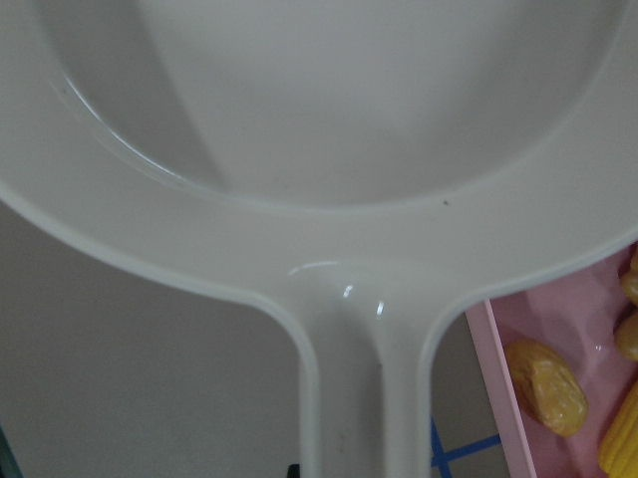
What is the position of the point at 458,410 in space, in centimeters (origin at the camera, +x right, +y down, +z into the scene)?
(13.6, 16.7, 45.7)

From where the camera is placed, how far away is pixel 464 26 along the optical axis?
0.16m

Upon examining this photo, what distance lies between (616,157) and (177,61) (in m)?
0.15

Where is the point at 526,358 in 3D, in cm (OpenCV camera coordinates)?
(18.6, 10.5, 41.7)

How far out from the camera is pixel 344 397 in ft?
0.37

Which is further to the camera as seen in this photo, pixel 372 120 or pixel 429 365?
pixel 372 120

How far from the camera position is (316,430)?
0.11 metres

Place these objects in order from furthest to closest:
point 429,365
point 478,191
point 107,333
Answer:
1. point 107,333
2. point 478,191
3. point 429,365

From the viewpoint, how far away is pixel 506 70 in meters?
0.17

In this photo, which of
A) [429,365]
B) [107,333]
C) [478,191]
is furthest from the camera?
[107,333]

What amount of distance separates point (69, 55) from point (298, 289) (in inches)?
4.30

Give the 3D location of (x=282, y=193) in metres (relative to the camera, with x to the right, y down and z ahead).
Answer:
(-0.013, -0.017, 0.163)

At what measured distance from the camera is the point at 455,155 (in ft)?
0.55

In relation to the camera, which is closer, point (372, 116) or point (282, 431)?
point (372, 116)

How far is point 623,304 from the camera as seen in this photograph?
0.45 meters

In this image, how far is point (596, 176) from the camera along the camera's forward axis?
140 mm

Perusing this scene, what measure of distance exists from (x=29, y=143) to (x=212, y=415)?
1.270 ft

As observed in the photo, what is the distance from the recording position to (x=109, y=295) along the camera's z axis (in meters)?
0.44

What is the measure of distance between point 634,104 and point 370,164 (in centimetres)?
8.5

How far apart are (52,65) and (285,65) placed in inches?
2.96

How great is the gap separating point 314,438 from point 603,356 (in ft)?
1.47

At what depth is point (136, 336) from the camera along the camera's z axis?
1.461 feet

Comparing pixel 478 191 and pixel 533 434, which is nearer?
pixel 478 191
